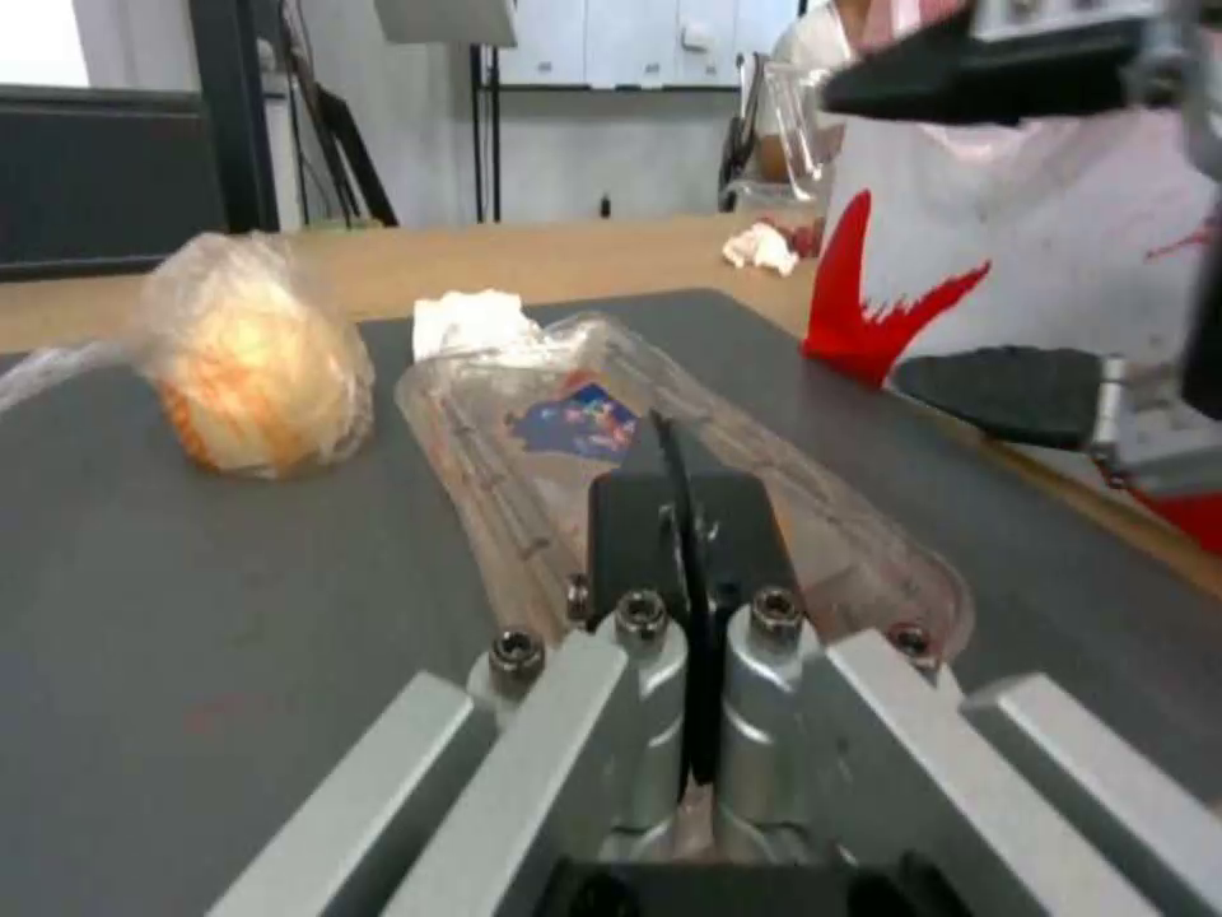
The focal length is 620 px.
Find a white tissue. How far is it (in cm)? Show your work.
Pixel: (761, 246)
Edges: (727, 242), (792, 252)
Size in the image = √((792 − 727)² + (252 − 242)²) = 66 px
Actual size ≈ 6.3 cm
Distance = focal length × actual size ÷ size in the image = 620 × 6.3 ÷ 66 = 59.2 cm
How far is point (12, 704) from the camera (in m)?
0.16
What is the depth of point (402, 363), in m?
0.35
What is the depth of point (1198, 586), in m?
0.25
